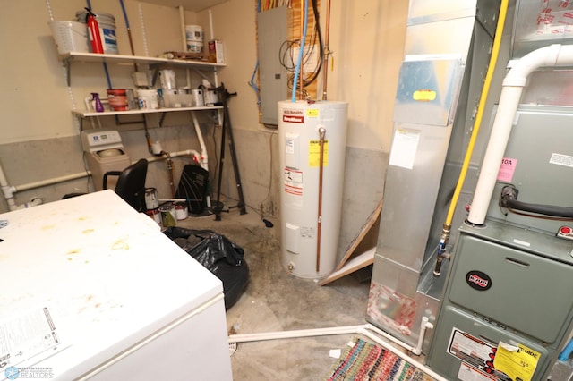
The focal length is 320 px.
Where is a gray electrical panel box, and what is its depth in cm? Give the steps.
Location: (271, 62)
Edges: (270, 123), (273, 8)
Apparent span = sqrt((273 - 270)^2 + (123 - 8)^2) = 115 px
Actual span ≈ 96.9 cm
Depth = focal length * actual span / apparent span = 320 * 96.9 / 115 = 269.6 cm
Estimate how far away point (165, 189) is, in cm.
360.2
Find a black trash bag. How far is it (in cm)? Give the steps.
Location: (215, 258)
Edges: (172, 226), (245, 286)
Apparent span = sqrt((245 - 172)^2 + (286 - 226)^2) = 94 px
Actual span ≈ 63.8 cm
Depth = focal length * actual span / apparent span = 320 * 63.8 / 94 = 217.2 cm
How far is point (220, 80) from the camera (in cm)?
337.9
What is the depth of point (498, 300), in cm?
144.6
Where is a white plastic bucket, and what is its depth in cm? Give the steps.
Location: (103, 29)
Edges: (85, 11), (118, 52)
Apparent span = sqrt((118 - 85)^2 + (52 - 11)^2) = 53 px
Actual span ≈ 41.5 cm
Depth = focal length * actual span / apparent span = 320 * 41.5 / 53 = 250.6 cm
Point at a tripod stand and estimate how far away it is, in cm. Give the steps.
Location: (232, 151)
Edges: (219, 219), (221, 83)
Apparent span = sqrt((221 - 219)^2 + (219 - 83)^2) = 136 px
Actual span ≈ 137.7 cm
Depth = focal length * actual span / apparent span = 320 * 137.7 / 136 = 324.0 cm
